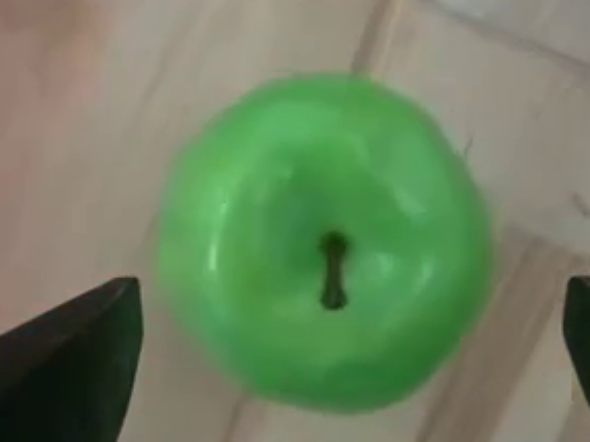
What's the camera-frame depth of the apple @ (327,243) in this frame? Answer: Roughly 13.9 cm from the viewpoint.
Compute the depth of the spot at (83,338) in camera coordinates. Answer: It's about 8.4 cm away.
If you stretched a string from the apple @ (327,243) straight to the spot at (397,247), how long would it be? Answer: About 1.4 cm.
